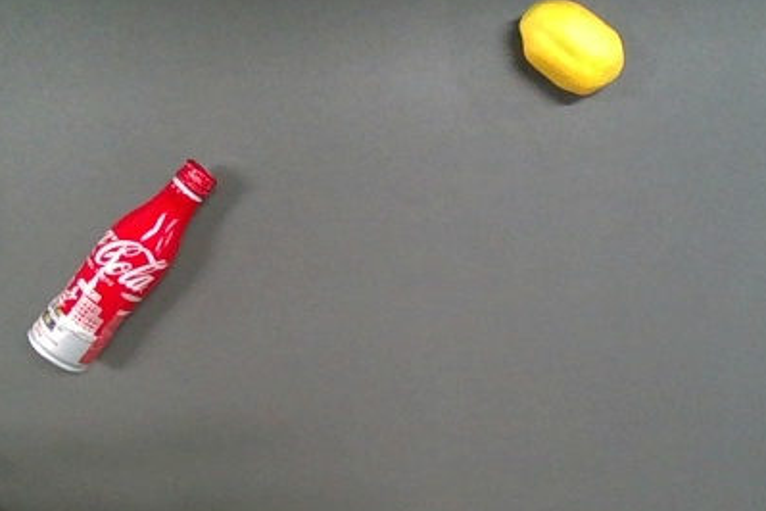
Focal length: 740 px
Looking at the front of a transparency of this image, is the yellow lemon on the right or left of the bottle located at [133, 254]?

right

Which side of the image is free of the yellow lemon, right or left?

left

